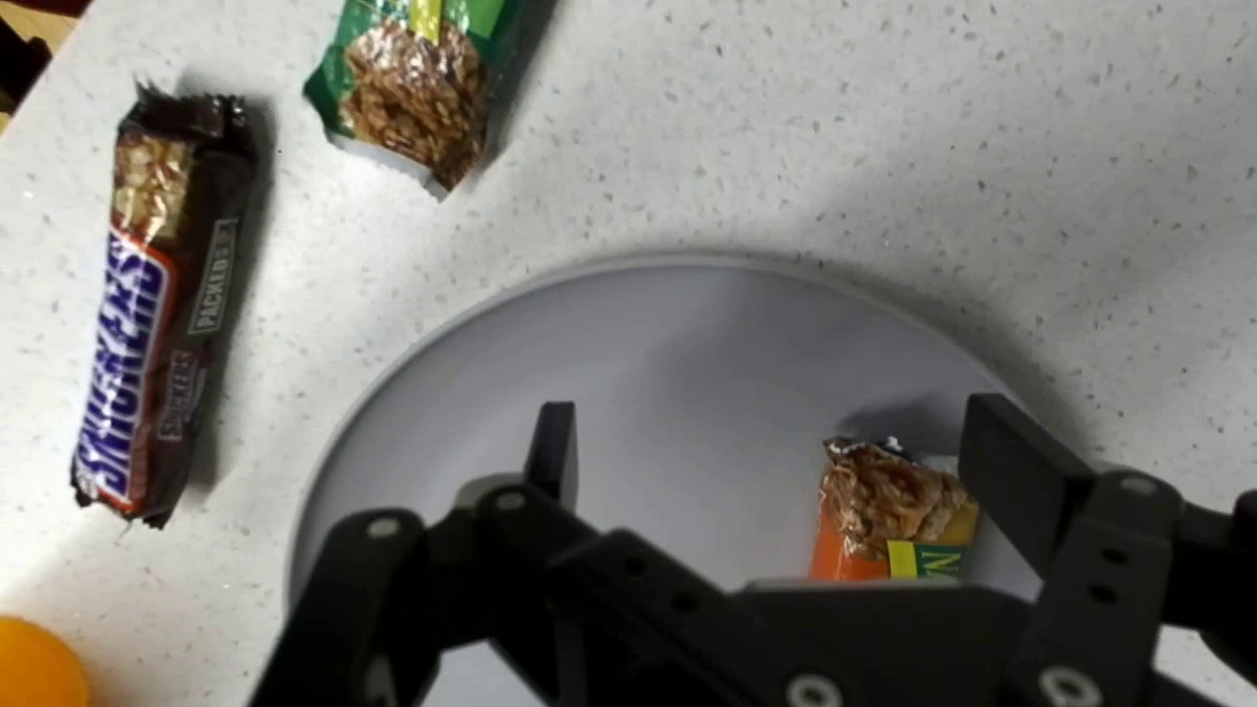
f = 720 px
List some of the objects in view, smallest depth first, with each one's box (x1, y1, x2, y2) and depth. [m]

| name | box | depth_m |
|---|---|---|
| green granola bar | [303, 0, 519, 197] | 0.183 |
| Snickers bar | [70, 87, 257, 527] | 0.191 |
| gray plate | [289, 257, 1037, 705] | 0.224 |

